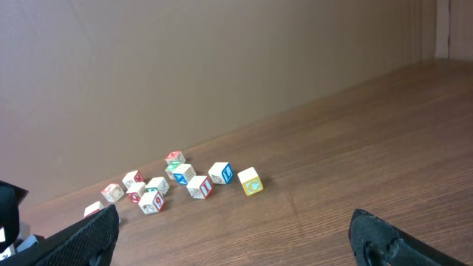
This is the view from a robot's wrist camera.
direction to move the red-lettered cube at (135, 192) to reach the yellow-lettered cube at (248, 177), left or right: right
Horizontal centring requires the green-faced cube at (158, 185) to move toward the right.
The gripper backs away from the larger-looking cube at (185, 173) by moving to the right.
